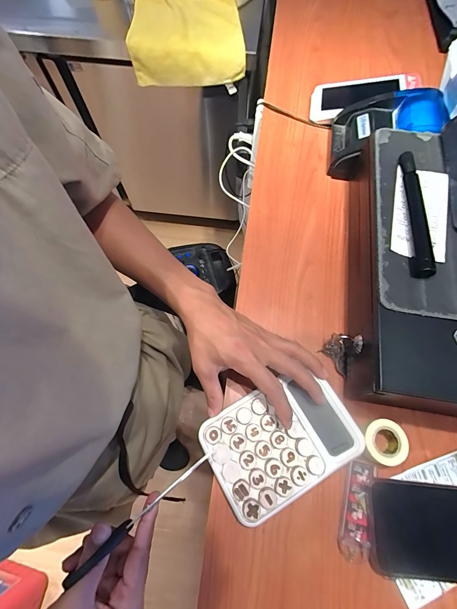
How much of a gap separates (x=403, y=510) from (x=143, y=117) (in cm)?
127.9

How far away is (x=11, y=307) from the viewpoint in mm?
183

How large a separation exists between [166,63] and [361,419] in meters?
0.878

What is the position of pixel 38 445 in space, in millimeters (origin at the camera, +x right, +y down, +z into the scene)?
(-127, 94, 193)

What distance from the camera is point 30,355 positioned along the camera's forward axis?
0.199 metres

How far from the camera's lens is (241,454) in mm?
304

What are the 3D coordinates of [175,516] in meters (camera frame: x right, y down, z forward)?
(-0.196, 0.780, 1.066)

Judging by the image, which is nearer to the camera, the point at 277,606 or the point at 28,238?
the point at 28,238

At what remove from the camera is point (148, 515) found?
10.82 inches

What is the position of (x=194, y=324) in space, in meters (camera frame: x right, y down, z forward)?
(-0.037, 0.022, 0.320)

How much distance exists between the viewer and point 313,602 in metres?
0.282

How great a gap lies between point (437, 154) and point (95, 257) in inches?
16.06

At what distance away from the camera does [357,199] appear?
1.484 feet

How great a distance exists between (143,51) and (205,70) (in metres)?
0.160

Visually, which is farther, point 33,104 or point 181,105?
point 181,105

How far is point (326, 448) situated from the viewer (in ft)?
1.031

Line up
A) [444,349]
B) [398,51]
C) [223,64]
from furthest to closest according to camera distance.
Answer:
[223,64] → [398,51] → [444,349]

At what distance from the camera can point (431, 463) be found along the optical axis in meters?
0.318

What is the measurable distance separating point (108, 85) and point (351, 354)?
1.186 meters

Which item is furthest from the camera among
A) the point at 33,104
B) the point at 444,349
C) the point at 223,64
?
the point at 223,64

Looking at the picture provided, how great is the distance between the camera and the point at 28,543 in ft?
1.042

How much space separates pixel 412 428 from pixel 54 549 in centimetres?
129.8

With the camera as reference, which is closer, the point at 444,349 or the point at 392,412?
the point at 444,349
